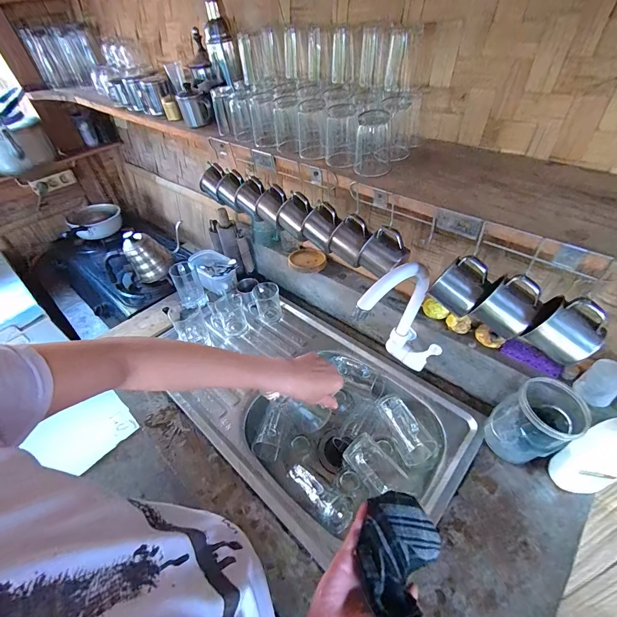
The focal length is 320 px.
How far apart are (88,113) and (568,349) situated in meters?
1.563

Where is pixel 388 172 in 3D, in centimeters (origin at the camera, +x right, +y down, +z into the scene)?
(12.3, -21.0, 49.7)

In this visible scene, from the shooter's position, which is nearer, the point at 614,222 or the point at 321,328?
the point at 614,222

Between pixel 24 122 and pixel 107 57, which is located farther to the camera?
pixel 24 122

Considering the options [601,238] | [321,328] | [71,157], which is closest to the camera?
[601,238]

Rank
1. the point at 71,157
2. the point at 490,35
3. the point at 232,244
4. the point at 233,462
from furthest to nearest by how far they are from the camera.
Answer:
the point at 71,157 > the point at 232,244 > the point at 233,462 > the point at 490,35

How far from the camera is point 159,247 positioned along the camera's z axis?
3.353 ft

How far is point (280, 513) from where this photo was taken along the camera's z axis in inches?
21.82

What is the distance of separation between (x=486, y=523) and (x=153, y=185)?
1548 millimetres

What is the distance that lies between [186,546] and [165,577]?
38 millimetres

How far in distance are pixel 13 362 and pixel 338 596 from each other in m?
0.420

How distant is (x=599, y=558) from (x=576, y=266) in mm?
701

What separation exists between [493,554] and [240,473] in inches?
16.90

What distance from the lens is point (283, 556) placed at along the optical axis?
50.7 centimetres

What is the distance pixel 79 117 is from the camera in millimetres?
1169

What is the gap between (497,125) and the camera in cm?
49.0

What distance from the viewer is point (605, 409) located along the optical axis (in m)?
0.525

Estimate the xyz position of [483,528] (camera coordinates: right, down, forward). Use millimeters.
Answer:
(281, 354, 518)

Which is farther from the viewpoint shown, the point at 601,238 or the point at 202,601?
the point at 601,238

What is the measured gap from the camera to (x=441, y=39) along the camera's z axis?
48.1cm

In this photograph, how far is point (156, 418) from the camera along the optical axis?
2.276ft

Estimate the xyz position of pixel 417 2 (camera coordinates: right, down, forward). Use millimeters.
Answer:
(163, -456, 479)

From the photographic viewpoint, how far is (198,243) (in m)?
1.293
